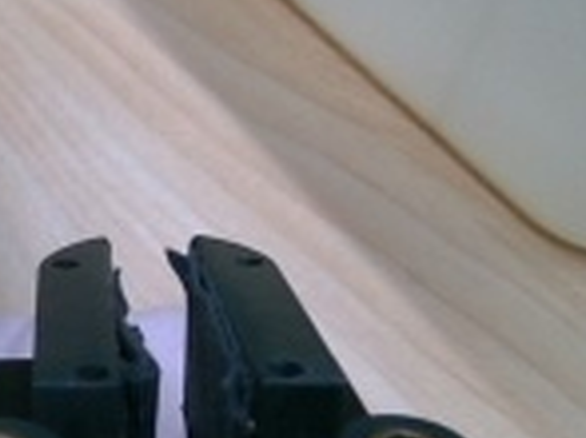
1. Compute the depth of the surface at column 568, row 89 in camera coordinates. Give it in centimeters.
Looks like 19.5 cm.
